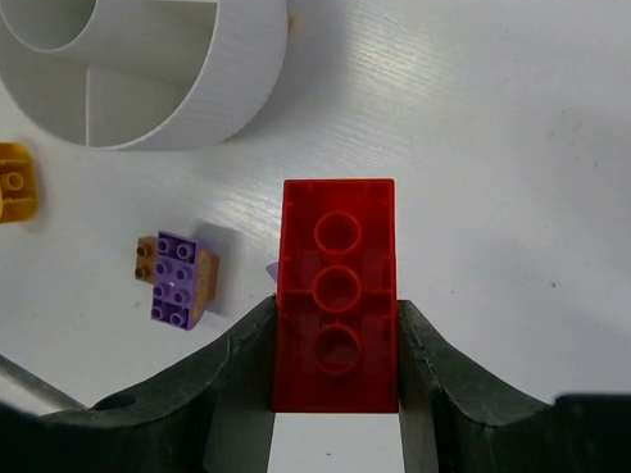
**Tell me the distance from the viewpoint to the surface at (430, 92). Report lengths in mm. Just the number.**
290

**The surface at (228, 358) — depth? Report lengths in mm. Just the number.**
98

**What is the true 3D distance from the surface at (376, 42) to the surface at (31, 215)? Report lengths in mm. Just the number.**
305

**how much deeper in the frame is the surface at (31, 215) than the surface at (621, 150)
Report lengths in mm. Just the number.**
164

